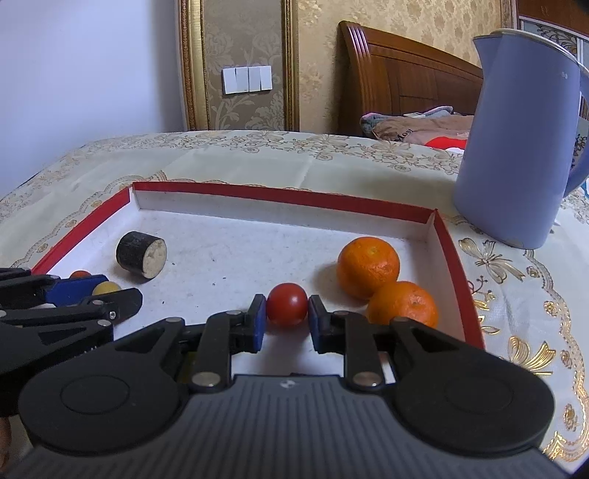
> From the camera, how far is point <348, 38> (centimeters)? Roughly is fine.
About 88 centimeters
> Calculate the distance from point <452, 44> to point <224, 89>. Report lengths in centimeters. Roughly is fine.
About 153 centimeters
> In this image, which is closer: point <235, 266> or point <330, 177>?
Point <235, 266>
> please estimate depth for point <224, 89>
Report lengths in centimeters. Roughly is fine.
About 80 centimeters
